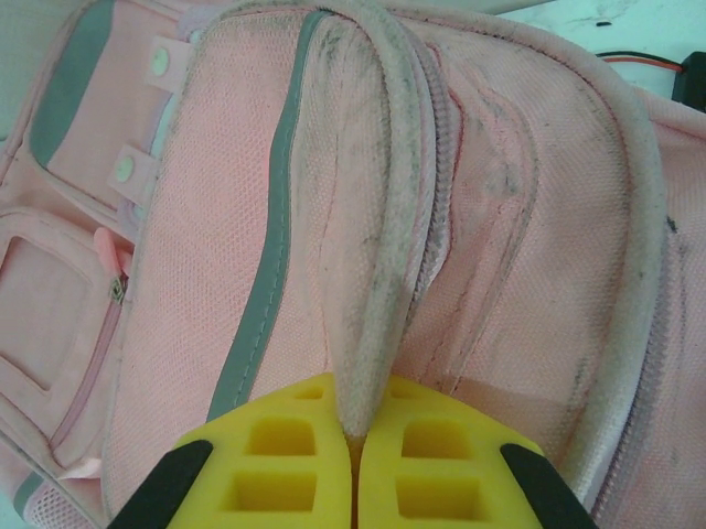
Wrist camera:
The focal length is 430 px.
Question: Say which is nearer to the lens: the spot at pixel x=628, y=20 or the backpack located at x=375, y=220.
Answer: The backpack located at x=375, y=220

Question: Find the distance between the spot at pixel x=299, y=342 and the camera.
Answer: 10.6 cm

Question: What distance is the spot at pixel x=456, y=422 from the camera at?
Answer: 7.0 cm

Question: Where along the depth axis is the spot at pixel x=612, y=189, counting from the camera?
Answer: 8.4 cm

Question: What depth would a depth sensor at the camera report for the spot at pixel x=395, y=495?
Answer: 5.4 cm

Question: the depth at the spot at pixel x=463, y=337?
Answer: 9.0 cm

